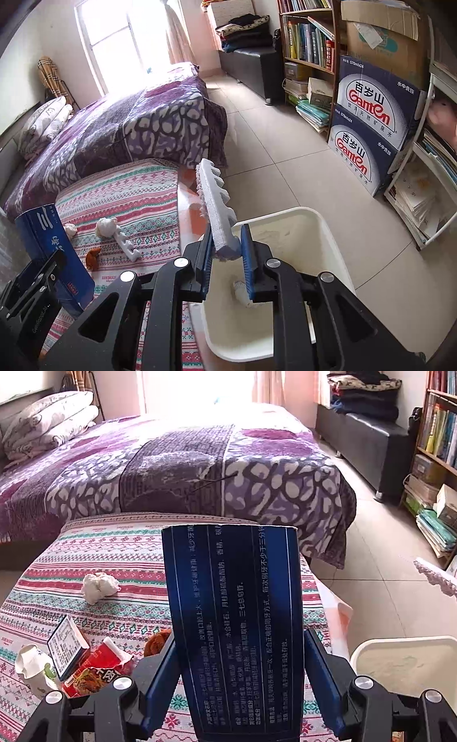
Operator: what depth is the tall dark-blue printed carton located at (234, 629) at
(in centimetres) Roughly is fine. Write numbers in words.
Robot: Ten centimetres
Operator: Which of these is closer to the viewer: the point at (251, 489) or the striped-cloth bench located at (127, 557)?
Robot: The striped-cloth bench located at (127, 557)
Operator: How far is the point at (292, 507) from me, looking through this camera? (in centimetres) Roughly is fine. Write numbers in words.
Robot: Fifty-two centimetres
